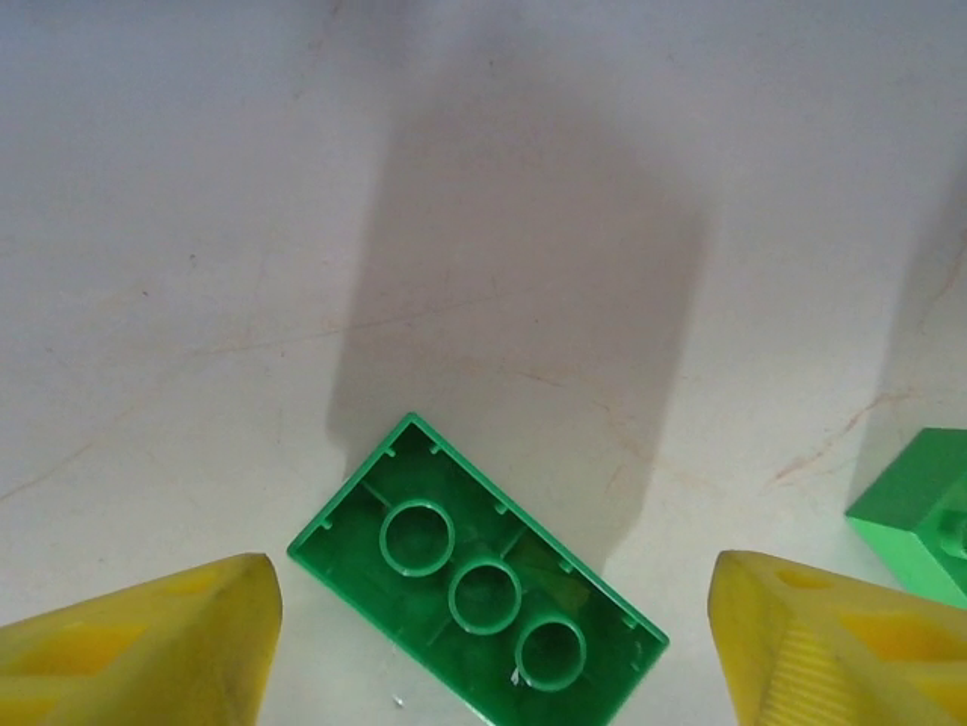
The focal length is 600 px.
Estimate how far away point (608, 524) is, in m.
0.131
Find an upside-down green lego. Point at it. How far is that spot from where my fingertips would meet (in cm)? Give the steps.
Where the fingertips would meet: pixel (494, 583), depth: about 9.4 cm
Upside-down green lego: pixel (481, 583), depth: about 10.7 cm
Ahead = object depth - fingertip depth = 10.7 - 9.4 = 1.3 cm
Right of the fingertips: about -0.2 cm
Down from the fingertips: about 0.5 cm
Straight-line distance = sqrt(ahead^2 + right^2 + down^2) = sqrt(1.3^2 + (-0.2)^2 + 0.5^2) = 1.4 cm
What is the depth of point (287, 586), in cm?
11.9
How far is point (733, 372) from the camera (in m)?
0.138
